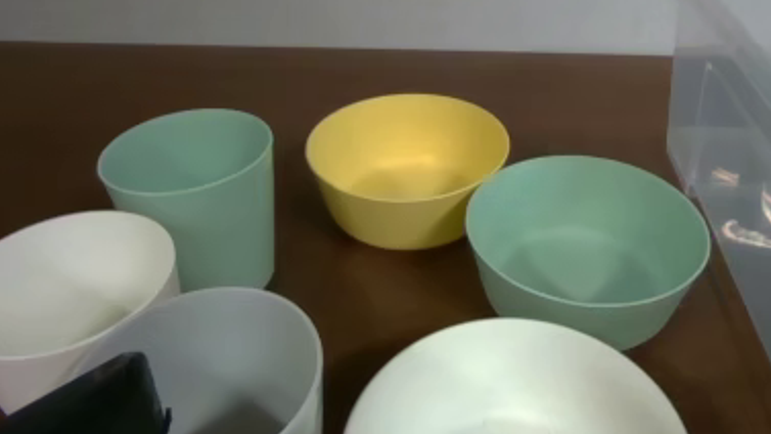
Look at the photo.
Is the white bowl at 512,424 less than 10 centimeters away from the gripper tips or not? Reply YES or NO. NO
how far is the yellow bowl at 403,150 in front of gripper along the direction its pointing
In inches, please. 13.0
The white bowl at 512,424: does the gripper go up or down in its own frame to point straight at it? down
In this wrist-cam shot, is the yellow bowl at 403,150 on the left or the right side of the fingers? left
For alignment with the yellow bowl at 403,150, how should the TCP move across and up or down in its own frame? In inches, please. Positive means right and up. -2.2, -4.9
